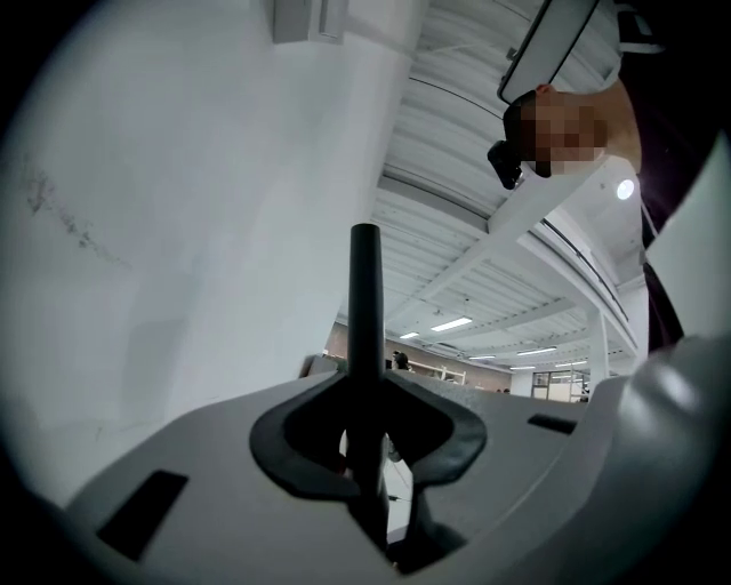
Q: How far off is pixel <414, 179> from whoever took this picture in mm? Answer in a sentence.
A: The distance from the camera to pixel <414, 179> is 1390 mm.
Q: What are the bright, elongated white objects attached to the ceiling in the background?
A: They are ceiling light fixtures.
Q: From the camera, how far is pixel <416, 247> in mm? Answer in a sentence.
A: In this image, the depth of pixel <416, 247> is roughly 2205 mm.
Q: Camera-to-point at <363, 333> range in mm? Answer in a sentence.
A: From where the picture was taken, the point at <363, 333> is about 96 mm away.
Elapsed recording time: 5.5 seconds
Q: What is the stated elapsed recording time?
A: 5.5 seconds
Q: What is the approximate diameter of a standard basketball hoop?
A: A standard basketball hoop is approximately 46 centimetres (18 inches) in diameter.
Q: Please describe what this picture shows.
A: The picture is a wide-angle view from a gripper-mounted camera, showing dark gripper parts and a black rod in front, a white wall on the left, and a person with a blurred face at the upper right beneath a white ceiling.
